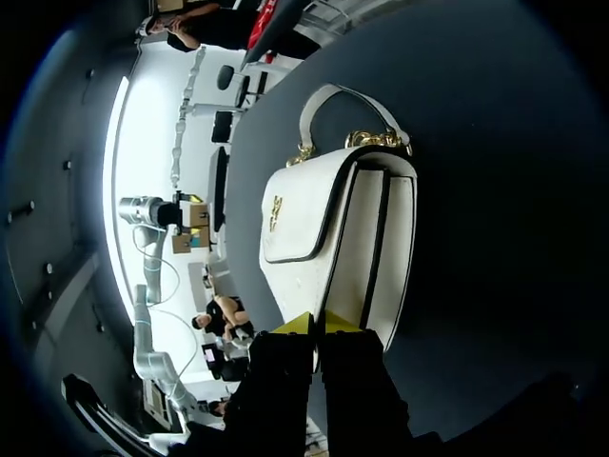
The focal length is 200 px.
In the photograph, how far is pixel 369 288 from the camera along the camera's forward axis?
0.407ft

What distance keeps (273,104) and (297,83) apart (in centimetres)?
11.3

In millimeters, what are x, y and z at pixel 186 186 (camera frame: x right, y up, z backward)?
(-1918, 738, -2470)

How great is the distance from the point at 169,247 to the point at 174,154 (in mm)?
1550

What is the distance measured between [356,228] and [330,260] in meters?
0.028

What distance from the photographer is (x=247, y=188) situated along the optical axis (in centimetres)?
52.4

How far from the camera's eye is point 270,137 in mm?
384

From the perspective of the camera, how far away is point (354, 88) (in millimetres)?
179

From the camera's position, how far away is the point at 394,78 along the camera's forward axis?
135 mm

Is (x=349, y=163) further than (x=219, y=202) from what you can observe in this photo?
No

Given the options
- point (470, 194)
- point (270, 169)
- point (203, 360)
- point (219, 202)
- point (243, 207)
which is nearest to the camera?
point (470, 194)

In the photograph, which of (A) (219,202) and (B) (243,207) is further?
(A) (219,202)

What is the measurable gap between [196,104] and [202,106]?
0.245 feet

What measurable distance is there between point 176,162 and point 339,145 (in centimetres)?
221.7

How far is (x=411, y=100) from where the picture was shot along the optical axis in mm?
127

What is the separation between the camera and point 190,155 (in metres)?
2.365

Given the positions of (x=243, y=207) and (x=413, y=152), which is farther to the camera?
(x=243, y=207)

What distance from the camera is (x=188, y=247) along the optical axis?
2.398 metres

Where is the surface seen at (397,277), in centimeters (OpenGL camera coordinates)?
(5.8, -2.9, -13.3)

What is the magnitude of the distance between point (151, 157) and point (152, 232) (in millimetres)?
2503

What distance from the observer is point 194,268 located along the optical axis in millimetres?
2877

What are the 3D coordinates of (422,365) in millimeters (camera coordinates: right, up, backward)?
(89, -108, -125)

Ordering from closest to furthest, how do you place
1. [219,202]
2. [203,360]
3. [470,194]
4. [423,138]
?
[470,194], [423,138], [219,202], [203,360]
